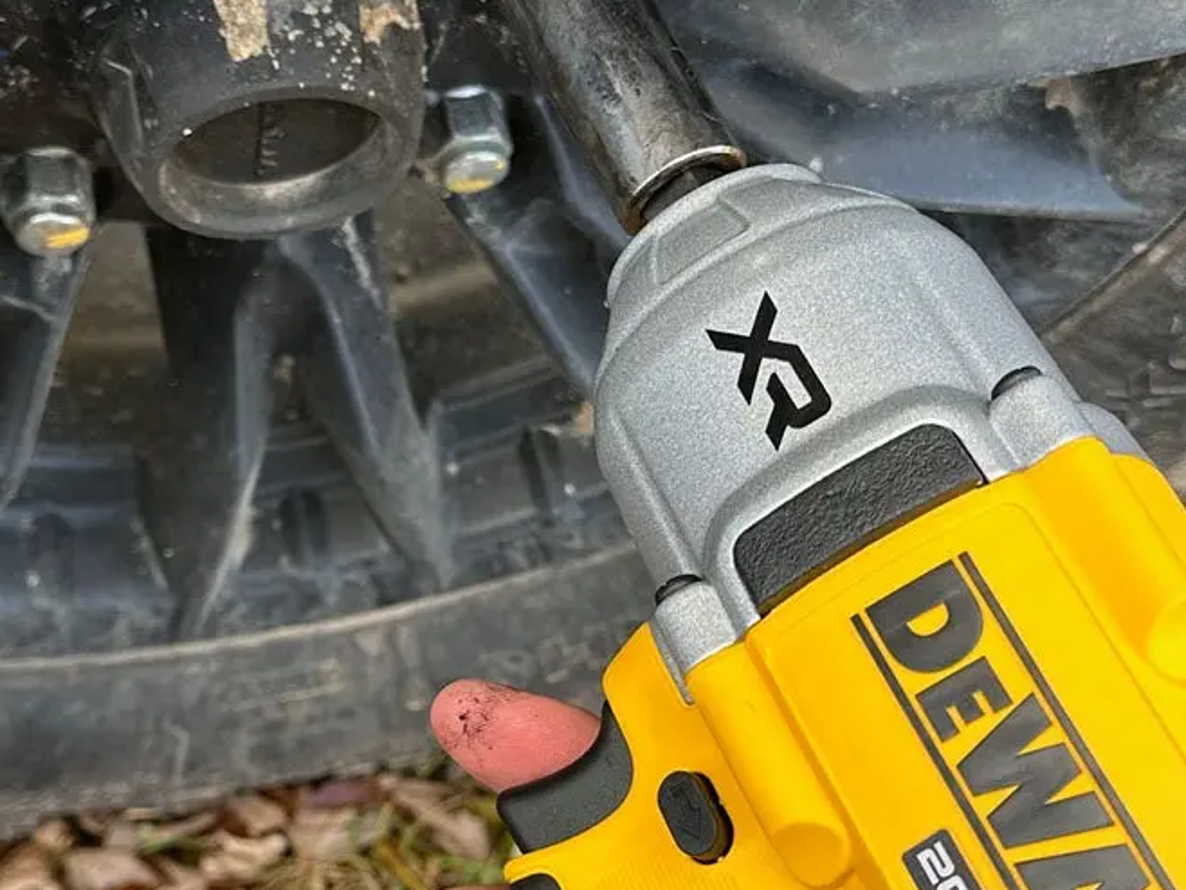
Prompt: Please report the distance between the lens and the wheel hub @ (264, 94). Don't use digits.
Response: Five hundred ninety-eight millimetres.

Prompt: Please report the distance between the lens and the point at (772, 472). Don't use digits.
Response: Five hundred forty millimetres.

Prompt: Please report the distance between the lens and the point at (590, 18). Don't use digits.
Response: Five hundred ninety-two millimetres.

